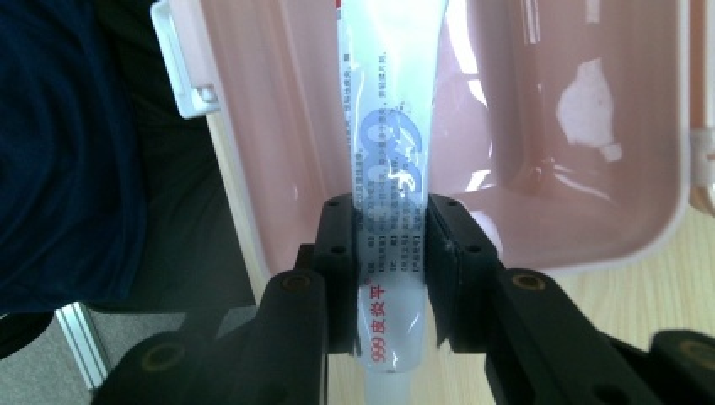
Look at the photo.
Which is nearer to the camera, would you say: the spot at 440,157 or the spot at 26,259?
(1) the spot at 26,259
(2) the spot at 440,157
(2) the spot at 440,157
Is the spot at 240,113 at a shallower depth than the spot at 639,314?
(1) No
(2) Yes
(2) Yes
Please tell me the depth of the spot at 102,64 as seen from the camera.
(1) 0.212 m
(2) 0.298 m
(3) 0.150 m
(2) 0.298 m
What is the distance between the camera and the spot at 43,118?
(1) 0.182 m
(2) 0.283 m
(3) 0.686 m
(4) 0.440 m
(2) 0.283 m
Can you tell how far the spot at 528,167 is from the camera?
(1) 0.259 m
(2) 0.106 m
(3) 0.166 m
(1) 0.259 m
